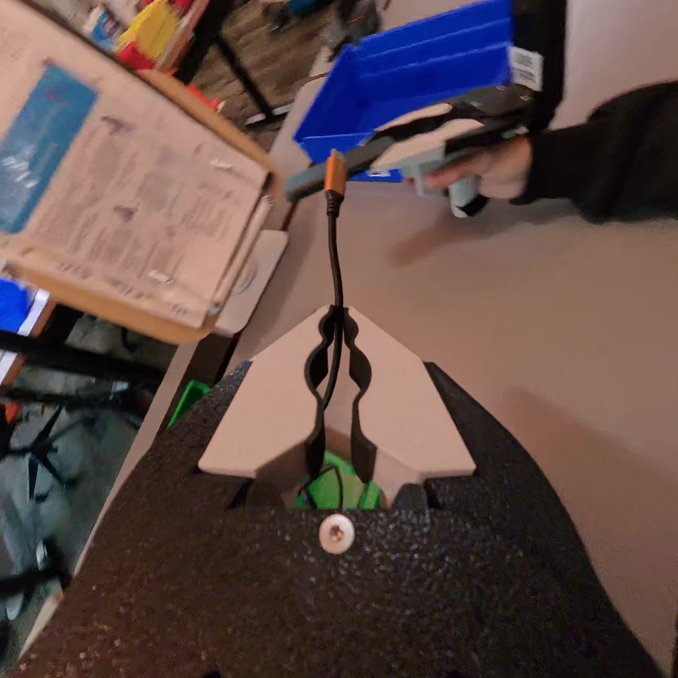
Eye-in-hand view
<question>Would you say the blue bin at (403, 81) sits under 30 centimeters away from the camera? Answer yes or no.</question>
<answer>No.</answer>
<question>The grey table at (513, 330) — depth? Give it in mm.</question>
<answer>325</answer>
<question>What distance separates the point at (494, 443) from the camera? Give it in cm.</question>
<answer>7.0</answer>
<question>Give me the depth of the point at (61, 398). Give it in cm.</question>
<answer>152.2</answer>
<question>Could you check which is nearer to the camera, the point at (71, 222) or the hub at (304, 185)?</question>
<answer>hub at (304, 185)</answer>
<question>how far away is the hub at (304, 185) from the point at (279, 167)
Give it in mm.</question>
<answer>473</answer>
